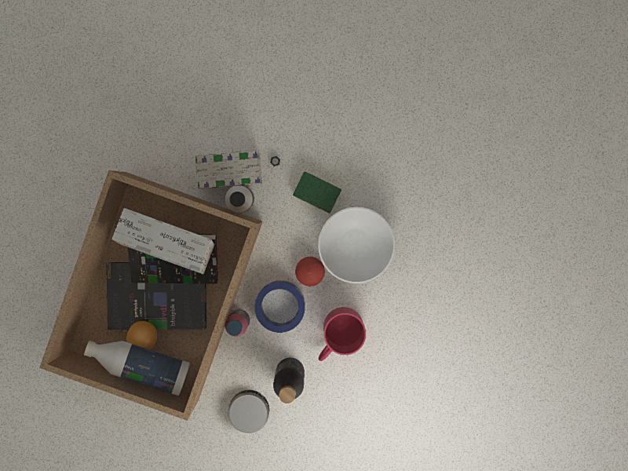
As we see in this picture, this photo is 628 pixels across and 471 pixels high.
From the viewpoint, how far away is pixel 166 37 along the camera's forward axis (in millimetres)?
1956

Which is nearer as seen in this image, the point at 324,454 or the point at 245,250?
the point at 245,250

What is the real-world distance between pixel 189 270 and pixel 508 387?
705 millimetres

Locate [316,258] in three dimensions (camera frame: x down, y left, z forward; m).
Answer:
(0.047, -0.006, 1.944)

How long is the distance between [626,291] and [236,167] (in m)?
0.846

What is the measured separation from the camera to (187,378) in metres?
1.986

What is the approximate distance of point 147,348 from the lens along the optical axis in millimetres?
1910

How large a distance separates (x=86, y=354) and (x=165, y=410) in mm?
194

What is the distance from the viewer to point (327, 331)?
198.1cm

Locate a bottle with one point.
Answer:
[289,379]

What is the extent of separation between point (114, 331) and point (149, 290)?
0.119 metres

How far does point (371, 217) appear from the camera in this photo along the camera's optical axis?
194.2cm

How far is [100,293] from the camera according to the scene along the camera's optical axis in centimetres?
197.8

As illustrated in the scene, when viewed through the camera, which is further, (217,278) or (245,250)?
(217,278)

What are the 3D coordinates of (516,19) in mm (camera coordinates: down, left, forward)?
(-444, -416, 1954)

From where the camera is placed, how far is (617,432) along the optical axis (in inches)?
78.55

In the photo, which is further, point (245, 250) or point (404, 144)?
point (404, 144)

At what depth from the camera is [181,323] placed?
77.10 inches
